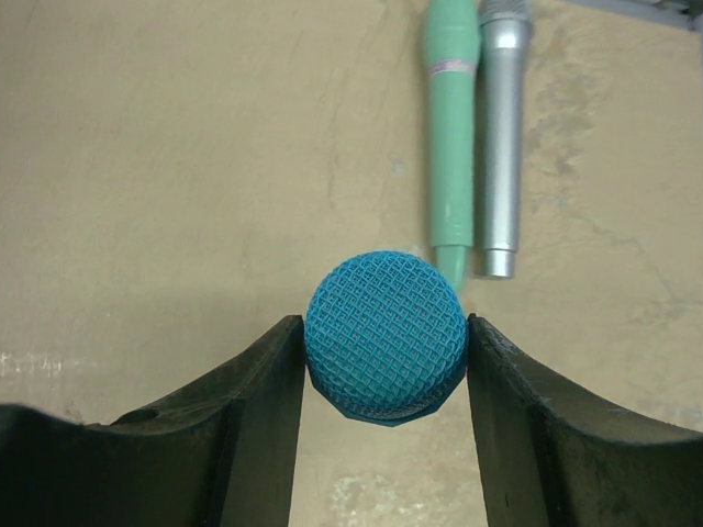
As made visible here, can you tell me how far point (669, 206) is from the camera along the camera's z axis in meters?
0.426

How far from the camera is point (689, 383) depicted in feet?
1.319

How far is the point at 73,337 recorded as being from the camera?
30.7 cm

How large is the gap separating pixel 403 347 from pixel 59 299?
0.271 meters

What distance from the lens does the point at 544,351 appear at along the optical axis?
14.77 inches

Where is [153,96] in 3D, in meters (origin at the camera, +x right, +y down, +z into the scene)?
(-0.135, -0.115, 0.340)

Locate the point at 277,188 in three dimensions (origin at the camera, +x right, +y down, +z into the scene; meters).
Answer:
(-0.052, -0.054, 0.349)

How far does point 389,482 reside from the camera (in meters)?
0.334

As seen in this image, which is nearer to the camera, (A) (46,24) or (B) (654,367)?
(A) (46,24)

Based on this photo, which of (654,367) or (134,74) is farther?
(654,367)

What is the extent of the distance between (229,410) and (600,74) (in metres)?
0.480

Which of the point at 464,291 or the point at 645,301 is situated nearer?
the point at 464,291

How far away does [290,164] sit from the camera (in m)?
0.354

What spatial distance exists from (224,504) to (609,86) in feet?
1.608

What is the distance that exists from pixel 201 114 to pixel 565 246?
305mm

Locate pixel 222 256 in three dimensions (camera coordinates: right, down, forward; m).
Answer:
(-0.087, -0.005, 0.334)

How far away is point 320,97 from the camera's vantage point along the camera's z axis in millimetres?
366

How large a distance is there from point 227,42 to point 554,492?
370 mm

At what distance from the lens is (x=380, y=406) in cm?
11.8

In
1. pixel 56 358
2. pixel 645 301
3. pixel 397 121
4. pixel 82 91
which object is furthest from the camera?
pixel 645 301

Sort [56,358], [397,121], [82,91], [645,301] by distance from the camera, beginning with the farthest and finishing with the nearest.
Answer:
[645,301]
[397,121]
[82,91]
[56,358]

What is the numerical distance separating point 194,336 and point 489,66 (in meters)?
0.297

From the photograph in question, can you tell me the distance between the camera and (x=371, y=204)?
1.188 feet
